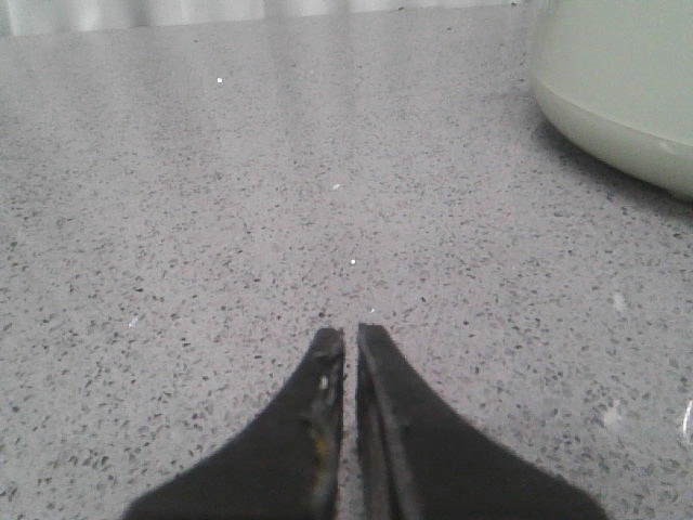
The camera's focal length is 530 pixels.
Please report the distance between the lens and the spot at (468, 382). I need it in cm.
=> 16.8 centimeters
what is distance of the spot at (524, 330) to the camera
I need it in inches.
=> 7.3 inches
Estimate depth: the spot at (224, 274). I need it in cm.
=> 22.0 centimeters
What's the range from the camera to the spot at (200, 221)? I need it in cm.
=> 25.5 centimeters
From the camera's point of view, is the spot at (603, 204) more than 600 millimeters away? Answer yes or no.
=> No
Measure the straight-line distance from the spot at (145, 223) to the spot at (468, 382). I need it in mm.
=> 169 millimeters
